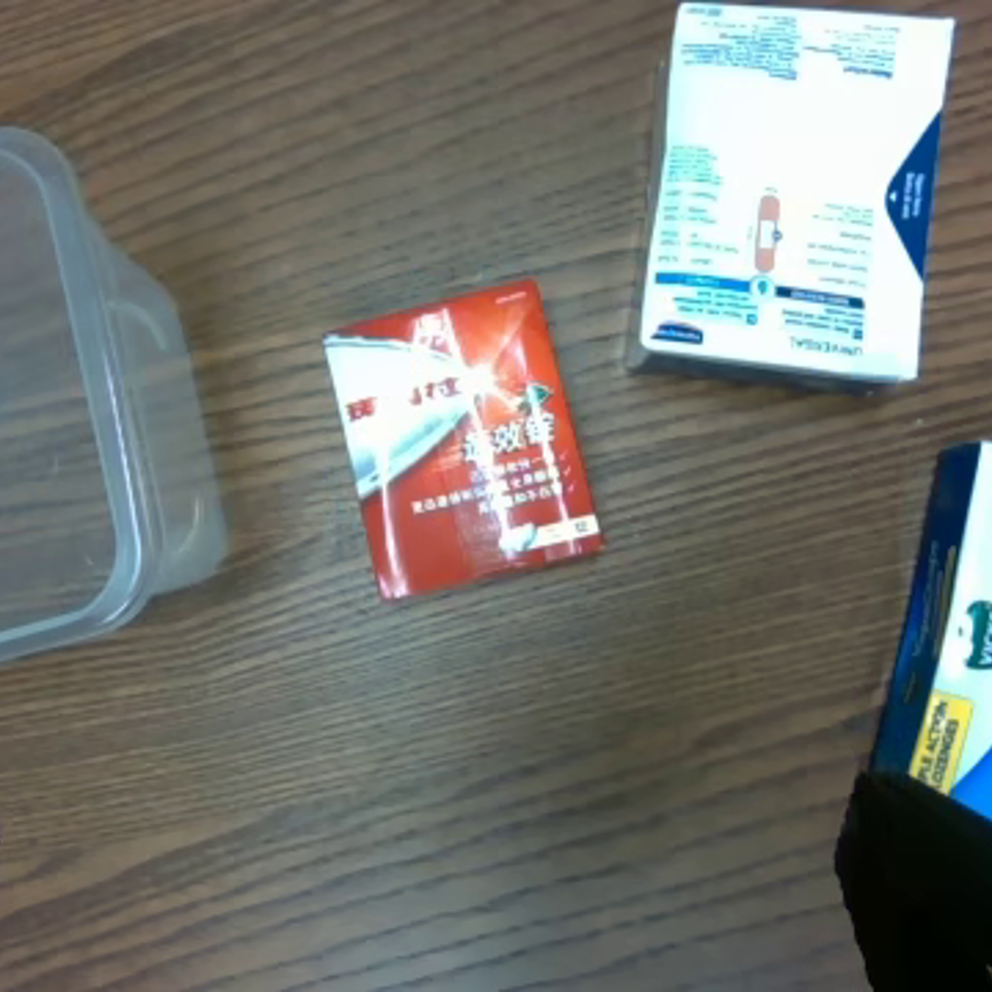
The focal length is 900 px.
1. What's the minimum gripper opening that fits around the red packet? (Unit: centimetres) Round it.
7 cm
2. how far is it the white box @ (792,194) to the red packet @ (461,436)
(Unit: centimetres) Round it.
roughly 12 cm
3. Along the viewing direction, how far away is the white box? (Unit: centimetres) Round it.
About 26 cm from the camera.
